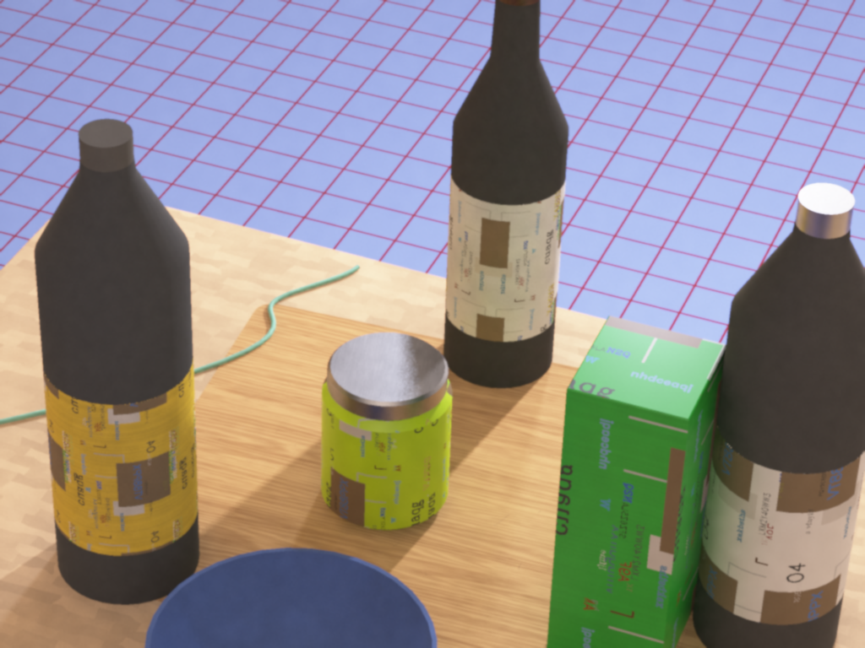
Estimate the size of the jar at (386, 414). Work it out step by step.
True size: about 12.4 cm
Opposite edges: (384, 530), (388, 332)
Size in the image = sqrt((388 - 384)^2 + (530 - 332)^2) = 198 px
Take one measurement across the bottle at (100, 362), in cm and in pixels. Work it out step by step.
True size: about 8.7 cm
Opposite edges: (42, 367), (193, 356)
Size in the image = sqrt((193 - 42)^2 + (367 - 356)^2) = 151 px
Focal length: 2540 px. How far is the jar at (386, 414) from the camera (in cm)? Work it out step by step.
Distance = focal length * true size / size in the image = 2540 * 12.4 / 198 = 159.1 cm
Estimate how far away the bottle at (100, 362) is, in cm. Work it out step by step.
Distance = focal length * true size / size in the image = 2540 * 8.7 / 151 = 146.3 cm
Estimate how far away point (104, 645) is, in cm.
152.0
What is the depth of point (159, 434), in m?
1.48
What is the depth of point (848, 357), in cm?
138.2
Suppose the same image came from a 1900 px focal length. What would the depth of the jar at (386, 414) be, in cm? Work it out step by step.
Distance = focal length * true size / size in the image = 1900 * 12.4 / 198 = 119.0 cm
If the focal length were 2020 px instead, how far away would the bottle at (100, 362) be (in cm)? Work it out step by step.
Distance = focal length * true size / size in the image = 2020 * 8.7 / 151 = 116.4 cm
